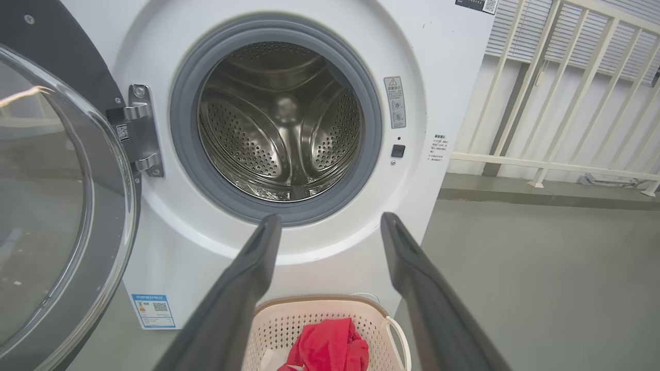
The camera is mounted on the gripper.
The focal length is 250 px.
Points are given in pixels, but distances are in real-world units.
point column 240, row 227 ↔ point column 158, row 283 distance:
8 in
point column 240, row 227 depth estimate:
18 in
depth excess of point column 506, row 216 over point column 575, row 279:
15 in
point column 500, row 68 camera range:
49 in
camera range to point column 158, row 283:
19 in
